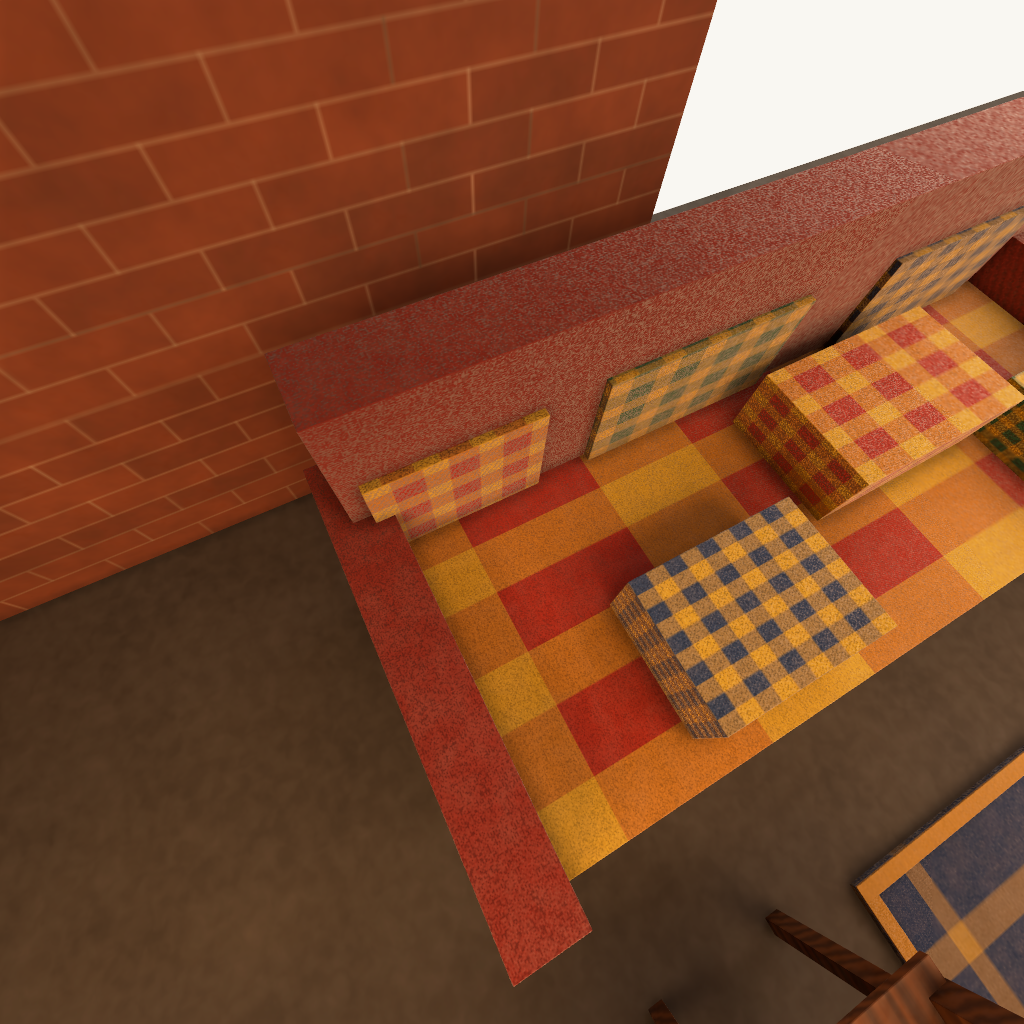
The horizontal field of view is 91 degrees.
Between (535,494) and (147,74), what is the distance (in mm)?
944

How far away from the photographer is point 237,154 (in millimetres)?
830

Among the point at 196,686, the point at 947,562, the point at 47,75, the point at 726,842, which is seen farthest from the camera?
the point at 196,686

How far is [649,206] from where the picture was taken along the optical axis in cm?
137.1

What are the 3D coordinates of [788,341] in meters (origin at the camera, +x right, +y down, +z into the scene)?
(0.707, -0.436, 1.267)

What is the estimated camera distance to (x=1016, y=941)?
1230mm

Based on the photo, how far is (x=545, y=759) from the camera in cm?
93.9

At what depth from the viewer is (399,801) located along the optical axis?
1332 mm

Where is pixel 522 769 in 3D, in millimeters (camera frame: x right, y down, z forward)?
(20, 483, 930)

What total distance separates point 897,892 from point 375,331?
1.799 metres

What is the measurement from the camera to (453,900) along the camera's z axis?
1245mm

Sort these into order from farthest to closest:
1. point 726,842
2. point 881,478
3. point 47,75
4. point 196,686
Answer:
point 196,686
point 726,842
point 881,478
point 47,75

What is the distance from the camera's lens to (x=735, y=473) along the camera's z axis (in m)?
1.225

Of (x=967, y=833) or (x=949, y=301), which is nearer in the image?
(x=967, y=833)

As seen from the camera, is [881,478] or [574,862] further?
[881,478]

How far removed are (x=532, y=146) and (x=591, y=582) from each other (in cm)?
95.0

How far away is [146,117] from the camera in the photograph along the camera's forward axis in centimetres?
74.0

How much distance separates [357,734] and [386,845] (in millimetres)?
285

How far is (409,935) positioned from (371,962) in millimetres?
100

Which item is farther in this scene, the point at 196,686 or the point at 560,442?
the point at 196,686

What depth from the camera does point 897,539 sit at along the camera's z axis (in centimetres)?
116.3

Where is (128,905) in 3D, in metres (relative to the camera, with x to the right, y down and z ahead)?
(-0.942, 0.966, 1.217)

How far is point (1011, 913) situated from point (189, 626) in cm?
235.5
